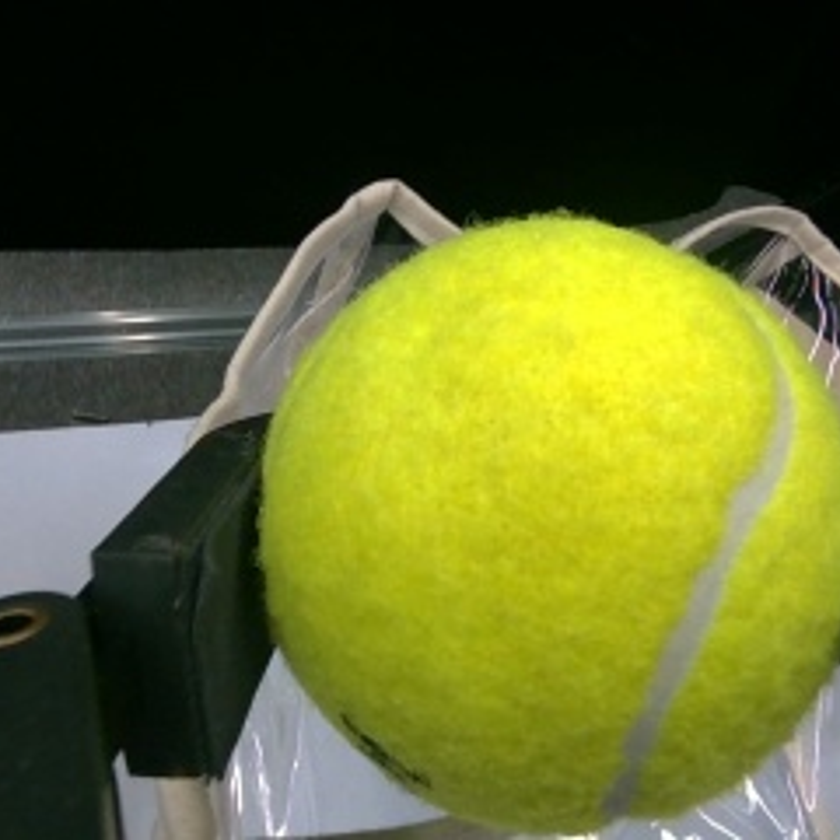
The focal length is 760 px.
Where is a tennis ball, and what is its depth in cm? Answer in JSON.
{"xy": [561, 516], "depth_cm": 4.9}
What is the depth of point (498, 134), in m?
1.203
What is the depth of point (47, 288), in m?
1.312
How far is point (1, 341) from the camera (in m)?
1.236
